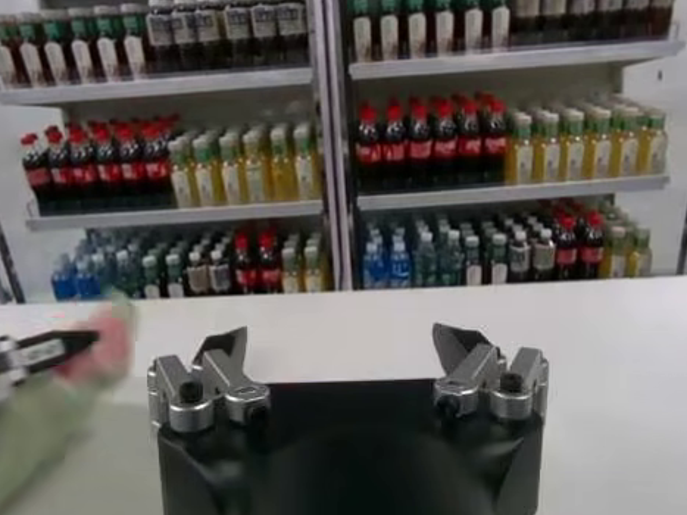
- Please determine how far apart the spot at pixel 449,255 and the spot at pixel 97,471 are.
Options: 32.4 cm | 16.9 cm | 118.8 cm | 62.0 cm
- 118.8 cm
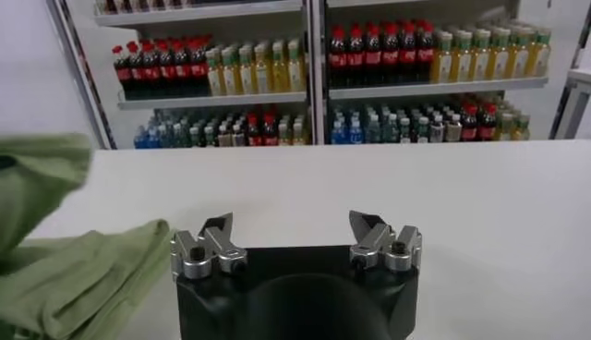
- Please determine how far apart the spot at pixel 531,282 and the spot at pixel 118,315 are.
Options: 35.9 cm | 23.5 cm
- 35.9 cm
